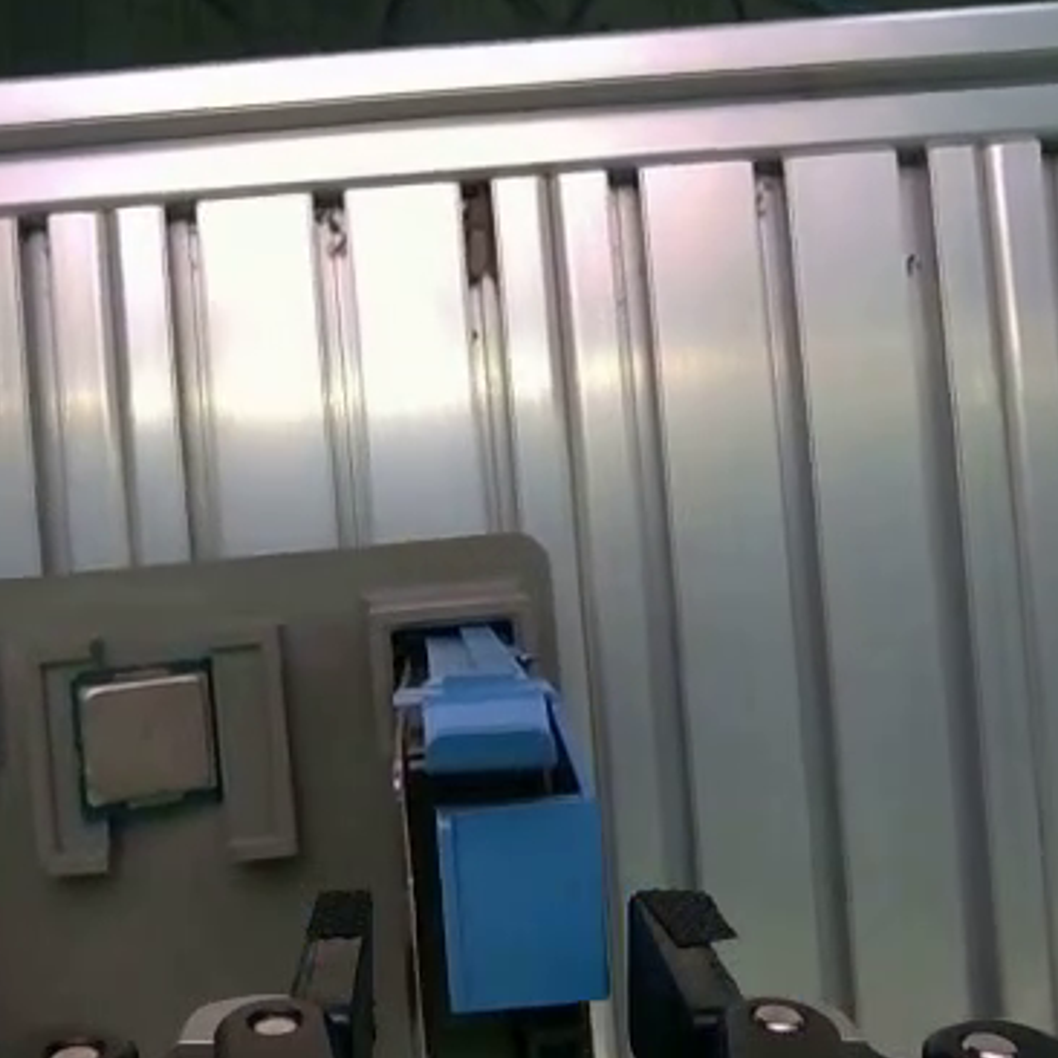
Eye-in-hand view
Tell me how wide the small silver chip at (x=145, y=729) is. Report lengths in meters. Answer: 0.031 meters.
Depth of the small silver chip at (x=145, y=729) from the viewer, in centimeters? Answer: 28.6 centimeters.
